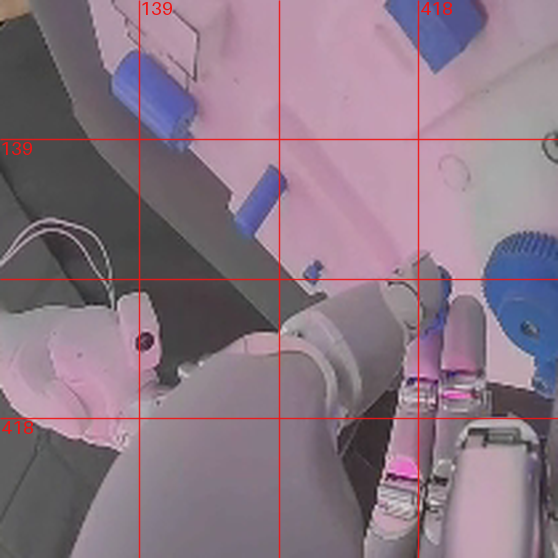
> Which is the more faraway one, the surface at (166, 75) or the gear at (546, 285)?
The surface at (166, 75).
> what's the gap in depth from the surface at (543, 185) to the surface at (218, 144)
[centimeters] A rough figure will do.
19 cm.
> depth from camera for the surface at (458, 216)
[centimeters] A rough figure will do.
16 cm.
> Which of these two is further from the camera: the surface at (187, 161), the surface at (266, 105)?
The surface at (187, 161).
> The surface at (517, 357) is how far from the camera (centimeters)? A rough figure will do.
19 cm.
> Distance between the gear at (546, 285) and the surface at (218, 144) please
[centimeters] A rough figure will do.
25 cm.
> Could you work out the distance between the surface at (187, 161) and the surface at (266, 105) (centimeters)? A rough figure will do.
20 cm.
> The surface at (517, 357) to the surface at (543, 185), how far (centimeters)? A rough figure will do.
12 cm.
